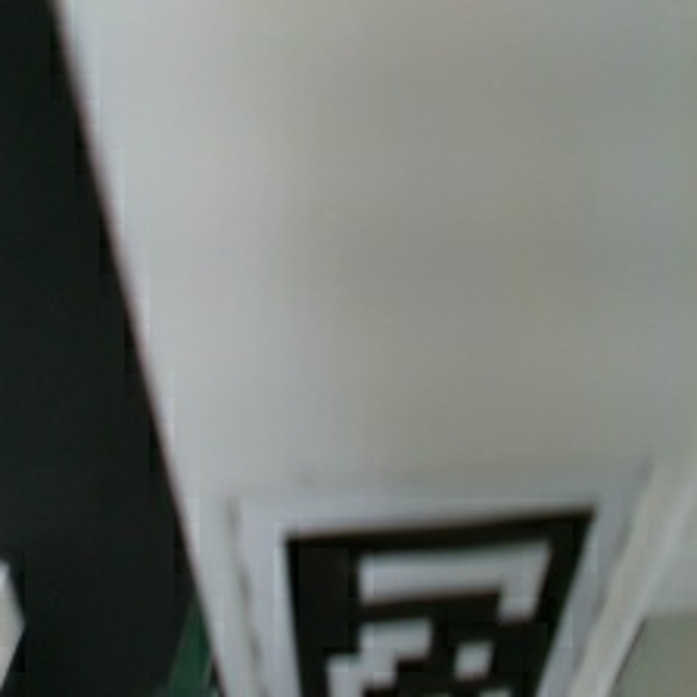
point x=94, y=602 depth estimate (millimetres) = 155
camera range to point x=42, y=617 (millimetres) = 149
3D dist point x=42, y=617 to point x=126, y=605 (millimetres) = 23
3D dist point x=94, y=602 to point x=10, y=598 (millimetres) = 23
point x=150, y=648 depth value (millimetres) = 157
